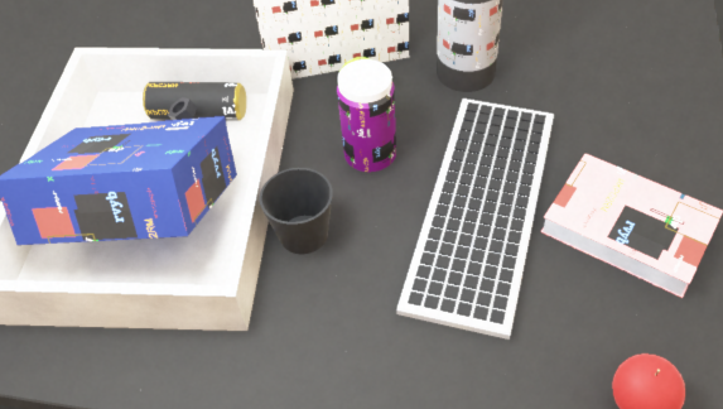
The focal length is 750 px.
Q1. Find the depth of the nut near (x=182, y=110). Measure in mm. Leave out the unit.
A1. 1009

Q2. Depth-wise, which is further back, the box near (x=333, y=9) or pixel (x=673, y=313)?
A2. box near (x=333, y=9)

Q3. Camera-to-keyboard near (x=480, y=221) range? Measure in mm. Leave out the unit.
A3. 919

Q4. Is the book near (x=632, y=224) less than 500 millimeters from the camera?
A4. No.

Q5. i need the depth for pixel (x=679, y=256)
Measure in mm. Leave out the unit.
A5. 853

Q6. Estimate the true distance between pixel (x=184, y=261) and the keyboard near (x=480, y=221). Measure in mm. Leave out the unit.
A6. 364

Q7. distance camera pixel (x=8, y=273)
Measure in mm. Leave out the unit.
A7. 904

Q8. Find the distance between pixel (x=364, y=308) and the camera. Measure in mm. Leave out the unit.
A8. 872

